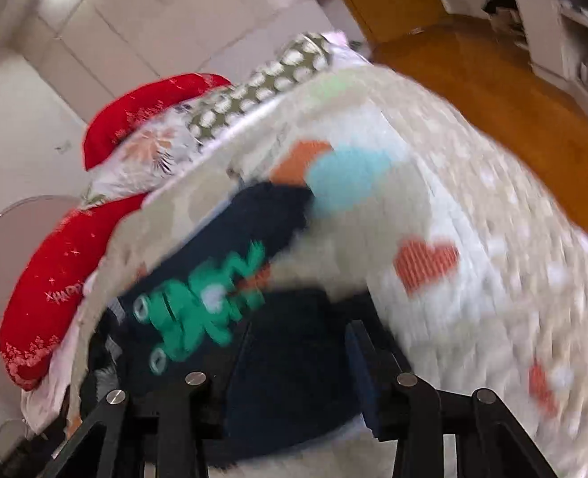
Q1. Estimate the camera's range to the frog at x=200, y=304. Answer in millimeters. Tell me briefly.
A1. About 254 millimetres.

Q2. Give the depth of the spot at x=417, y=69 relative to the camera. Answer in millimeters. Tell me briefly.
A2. The spot at x=417, y=69 sits about 1494 millimetres away.

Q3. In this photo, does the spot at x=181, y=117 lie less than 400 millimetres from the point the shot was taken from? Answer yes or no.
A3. No

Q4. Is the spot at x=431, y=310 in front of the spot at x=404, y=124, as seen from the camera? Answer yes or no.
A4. Yes

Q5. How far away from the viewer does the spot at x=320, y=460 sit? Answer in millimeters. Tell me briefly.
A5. Close to 122 millimetres.

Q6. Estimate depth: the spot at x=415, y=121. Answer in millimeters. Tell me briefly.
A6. Approximately 254 millimetres.

